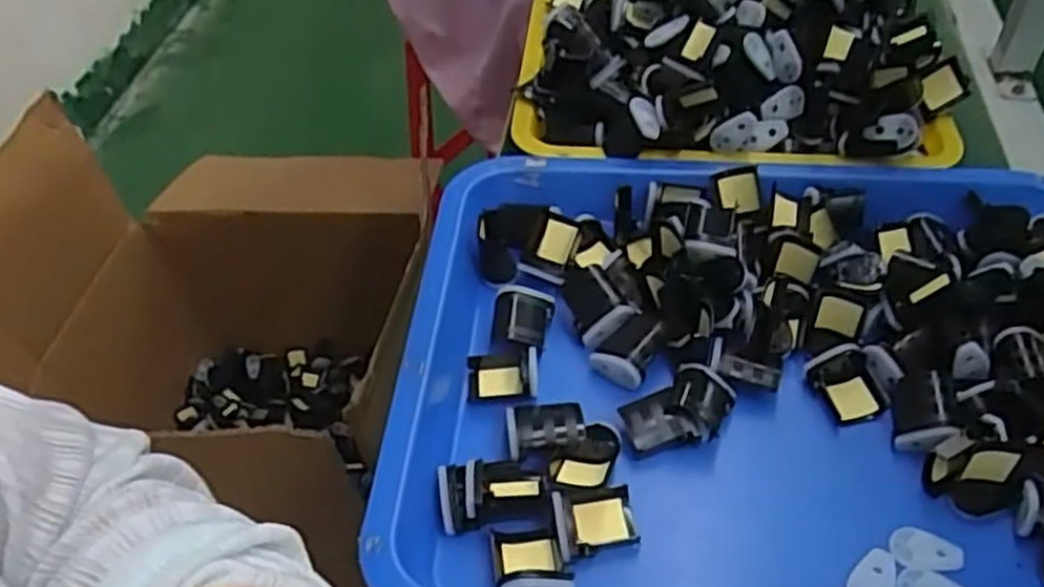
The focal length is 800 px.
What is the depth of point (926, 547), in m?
0.404
